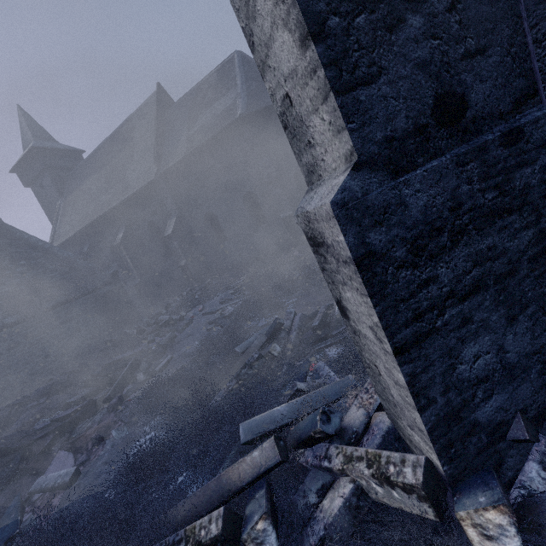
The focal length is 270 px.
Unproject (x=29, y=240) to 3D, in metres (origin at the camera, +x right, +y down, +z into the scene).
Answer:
(-13.13, -1.77, 14.72)

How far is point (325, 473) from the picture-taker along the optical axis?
216 cm

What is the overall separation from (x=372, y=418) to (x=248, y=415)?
1577 millimetres

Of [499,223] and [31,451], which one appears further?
[31,451]

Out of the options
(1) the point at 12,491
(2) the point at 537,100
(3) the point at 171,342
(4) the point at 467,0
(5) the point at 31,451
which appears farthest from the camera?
(3) the point at 171,342

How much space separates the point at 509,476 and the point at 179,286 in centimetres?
1826

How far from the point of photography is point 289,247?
47.0ft

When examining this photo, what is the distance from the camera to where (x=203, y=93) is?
16.3 m

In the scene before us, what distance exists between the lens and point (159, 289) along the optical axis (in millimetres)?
18672

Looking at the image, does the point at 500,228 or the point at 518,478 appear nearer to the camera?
the point at 500,228

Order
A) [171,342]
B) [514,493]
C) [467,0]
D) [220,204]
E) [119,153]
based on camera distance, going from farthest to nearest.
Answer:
[119,153]
[220,204]
[171,342]
[514,493]
[467,0]

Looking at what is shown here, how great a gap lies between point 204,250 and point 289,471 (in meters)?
15.5

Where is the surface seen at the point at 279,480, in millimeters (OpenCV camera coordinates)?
(55, 1775, 2332)

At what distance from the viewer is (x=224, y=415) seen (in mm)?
3602

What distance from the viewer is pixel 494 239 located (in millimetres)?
1432

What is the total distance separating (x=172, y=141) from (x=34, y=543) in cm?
1775

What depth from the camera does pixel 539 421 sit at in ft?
5.38

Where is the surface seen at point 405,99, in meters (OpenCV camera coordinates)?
(0.62, -0.81, 1.27)

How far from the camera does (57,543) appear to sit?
2.64m

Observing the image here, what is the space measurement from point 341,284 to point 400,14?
4.24 feet

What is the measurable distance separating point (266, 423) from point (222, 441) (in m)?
0.62

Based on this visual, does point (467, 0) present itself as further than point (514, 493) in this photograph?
No

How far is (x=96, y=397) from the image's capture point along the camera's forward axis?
5887mm
